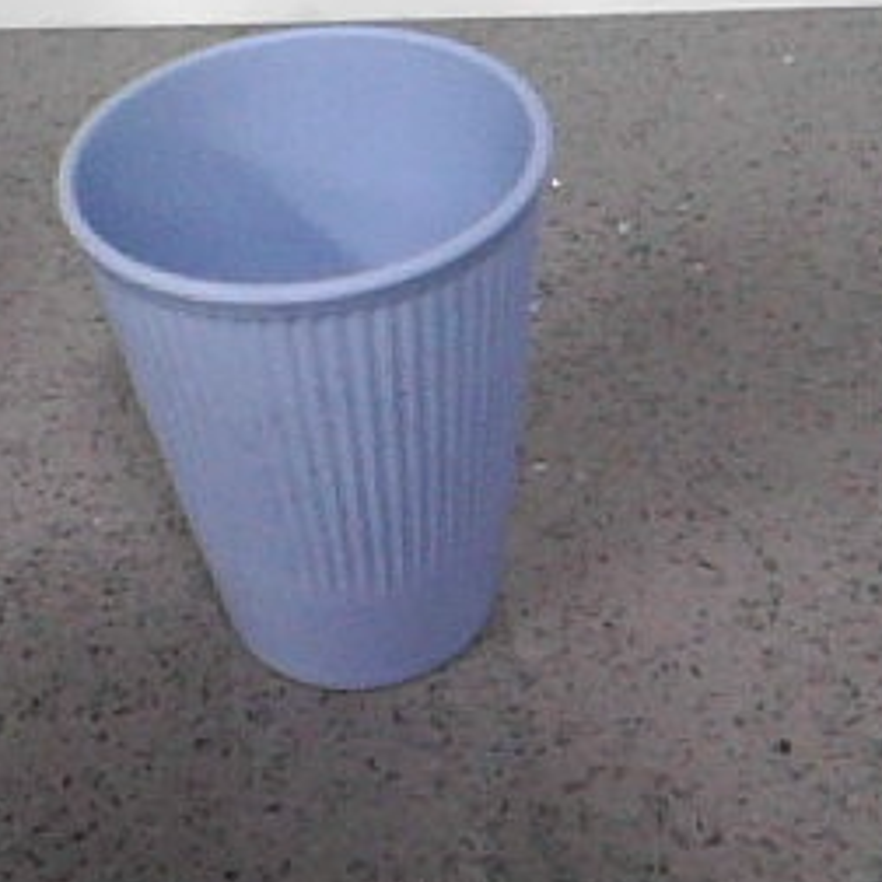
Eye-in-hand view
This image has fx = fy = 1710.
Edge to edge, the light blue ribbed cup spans 7 cm.
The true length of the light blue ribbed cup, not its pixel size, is 12 cm.
